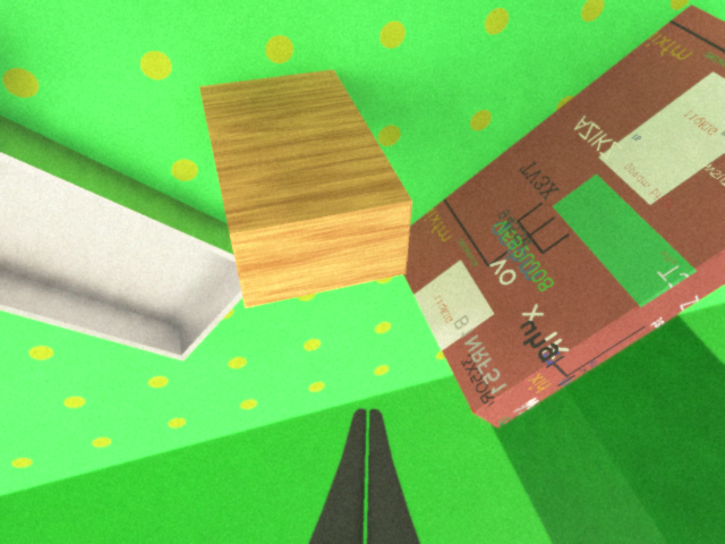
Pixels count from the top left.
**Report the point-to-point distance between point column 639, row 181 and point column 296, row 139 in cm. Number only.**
12.8

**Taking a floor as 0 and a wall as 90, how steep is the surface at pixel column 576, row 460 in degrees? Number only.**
90

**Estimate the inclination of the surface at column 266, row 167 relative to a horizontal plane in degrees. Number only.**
90

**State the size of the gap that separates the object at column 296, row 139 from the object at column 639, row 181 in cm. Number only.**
6.5

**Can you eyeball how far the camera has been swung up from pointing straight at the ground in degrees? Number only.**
47

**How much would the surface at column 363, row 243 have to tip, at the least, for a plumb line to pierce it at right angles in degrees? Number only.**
0

